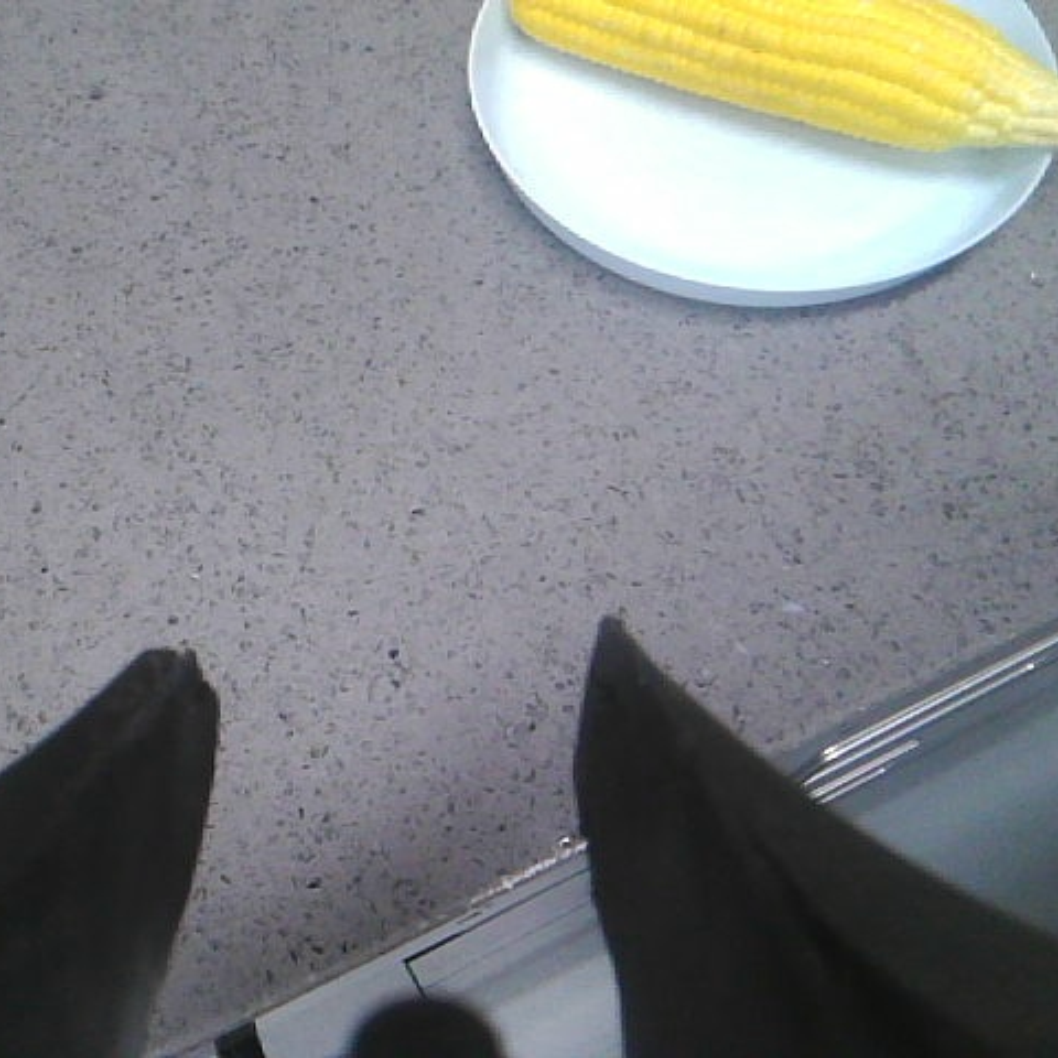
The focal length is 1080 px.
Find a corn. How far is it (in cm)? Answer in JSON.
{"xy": [915, 76], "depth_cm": 31.2}
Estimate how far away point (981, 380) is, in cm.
30.8
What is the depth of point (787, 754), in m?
0.264
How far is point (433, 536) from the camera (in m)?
0.296
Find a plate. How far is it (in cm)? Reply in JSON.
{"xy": [706, 199], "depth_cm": 34.1}
